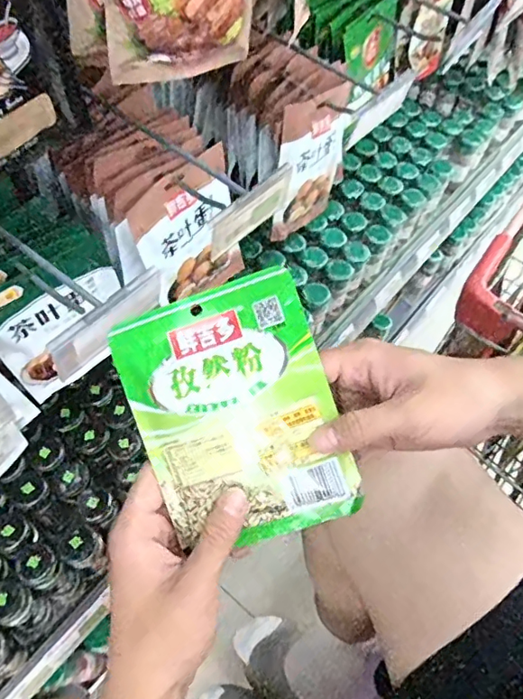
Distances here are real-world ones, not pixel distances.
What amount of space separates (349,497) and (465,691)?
0.292 m

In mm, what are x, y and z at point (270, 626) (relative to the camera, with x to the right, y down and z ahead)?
(14, 421, 808)

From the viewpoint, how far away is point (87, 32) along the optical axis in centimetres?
37.4

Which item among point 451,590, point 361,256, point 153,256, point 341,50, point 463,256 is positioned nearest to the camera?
point 451,590

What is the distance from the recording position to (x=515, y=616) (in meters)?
0.474

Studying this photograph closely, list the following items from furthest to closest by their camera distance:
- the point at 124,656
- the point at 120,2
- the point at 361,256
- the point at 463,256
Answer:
the point at 463,256 > the point at 361,256 > the point at 120,2 > the point at 124,656

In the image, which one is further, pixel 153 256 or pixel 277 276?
pixel 153 256

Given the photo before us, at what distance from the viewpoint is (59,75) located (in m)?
0.450

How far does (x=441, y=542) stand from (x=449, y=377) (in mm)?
227

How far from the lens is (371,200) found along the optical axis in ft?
2.715

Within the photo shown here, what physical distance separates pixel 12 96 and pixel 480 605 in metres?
0.524

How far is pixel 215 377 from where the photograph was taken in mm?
325

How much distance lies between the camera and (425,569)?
0.474 metres

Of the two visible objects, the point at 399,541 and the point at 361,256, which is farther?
the point at 361,256

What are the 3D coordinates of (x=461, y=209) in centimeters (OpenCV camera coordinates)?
(37.7, -26.3, 100.1)

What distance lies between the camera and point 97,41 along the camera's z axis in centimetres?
37.8

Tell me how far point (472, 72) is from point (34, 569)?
1.065 m

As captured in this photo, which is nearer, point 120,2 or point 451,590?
point 120,2

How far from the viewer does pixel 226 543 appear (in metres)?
0.314

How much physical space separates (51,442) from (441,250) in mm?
830

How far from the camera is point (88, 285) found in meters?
0.485

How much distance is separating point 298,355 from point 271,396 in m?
0.030

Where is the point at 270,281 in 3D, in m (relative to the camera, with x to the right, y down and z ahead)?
(0.005, -0.041, 0.322)
